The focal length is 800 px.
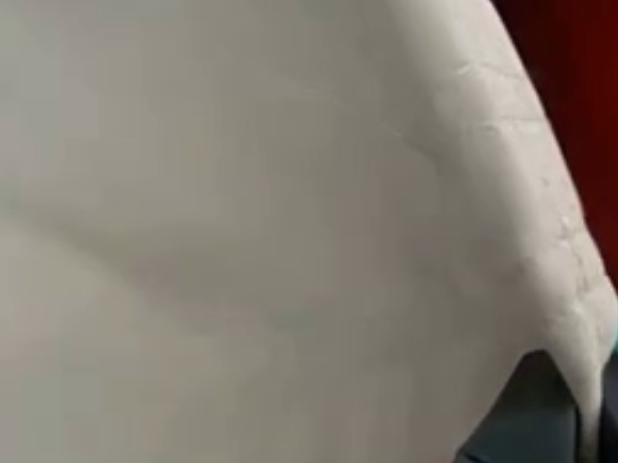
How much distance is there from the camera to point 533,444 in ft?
0.235

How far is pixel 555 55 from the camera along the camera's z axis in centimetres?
27.0

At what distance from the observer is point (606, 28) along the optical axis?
0.810 feet

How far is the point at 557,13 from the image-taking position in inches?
10.39

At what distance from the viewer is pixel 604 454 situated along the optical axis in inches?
3.20

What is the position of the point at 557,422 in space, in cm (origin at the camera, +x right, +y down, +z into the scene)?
(2.5, 1.9, 7.6)

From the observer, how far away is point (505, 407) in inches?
3.19

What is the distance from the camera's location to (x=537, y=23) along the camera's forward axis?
272 mm

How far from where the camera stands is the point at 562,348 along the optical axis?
0.090 metres

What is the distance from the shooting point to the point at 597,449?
8.3 centimetres
